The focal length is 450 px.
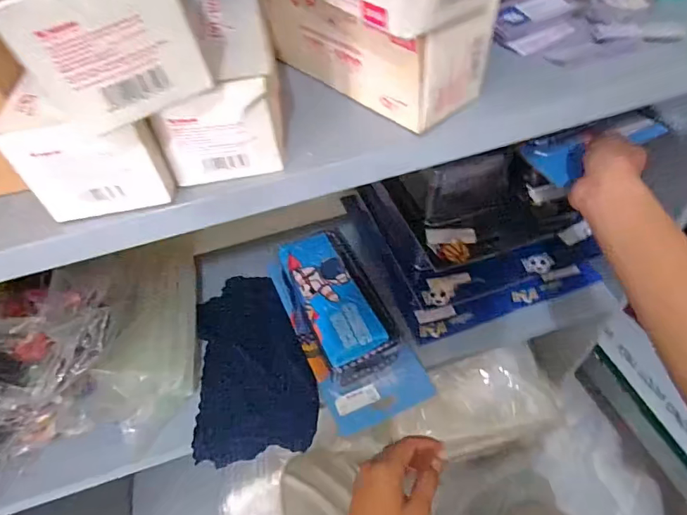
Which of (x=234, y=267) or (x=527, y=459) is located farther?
(x=527, y=459)

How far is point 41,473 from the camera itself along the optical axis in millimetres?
518

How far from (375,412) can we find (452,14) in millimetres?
408

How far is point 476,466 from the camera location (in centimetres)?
87.2

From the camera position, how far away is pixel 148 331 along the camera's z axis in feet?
1.743

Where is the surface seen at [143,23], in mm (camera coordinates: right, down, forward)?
(-75, -88, 167)

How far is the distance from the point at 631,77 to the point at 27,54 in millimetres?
364

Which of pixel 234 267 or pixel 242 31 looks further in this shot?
pixel 234 267

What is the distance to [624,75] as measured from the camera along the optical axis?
0.318 m

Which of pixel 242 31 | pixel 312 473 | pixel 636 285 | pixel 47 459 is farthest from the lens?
pixel 312 473

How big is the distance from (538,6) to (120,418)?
1.787ft

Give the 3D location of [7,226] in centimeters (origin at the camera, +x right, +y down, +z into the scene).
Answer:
(-23.9, -2.2, 31.7)

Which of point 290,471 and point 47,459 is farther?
point 290,471

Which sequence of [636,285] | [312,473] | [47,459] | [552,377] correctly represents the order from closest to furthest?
[636,285] < [47,459] < [312,473] < [552,377]

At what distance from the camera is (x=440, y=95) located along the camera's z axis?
25.4 cm

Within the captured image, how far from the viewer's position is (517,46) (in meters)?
0.314

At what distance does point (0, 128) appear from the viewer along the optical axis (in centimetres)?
20.3

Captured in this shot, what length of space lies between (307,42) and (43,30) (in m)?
0.178

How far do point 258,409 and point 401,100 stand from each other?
1.397ft

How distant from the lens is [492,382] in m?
0.734

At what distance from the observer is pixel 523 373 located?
73.5 cm

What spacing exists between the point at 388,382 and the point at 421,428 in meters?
0.241

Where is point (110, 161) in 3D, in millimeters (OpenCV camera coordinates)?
(-114, -47, 219)
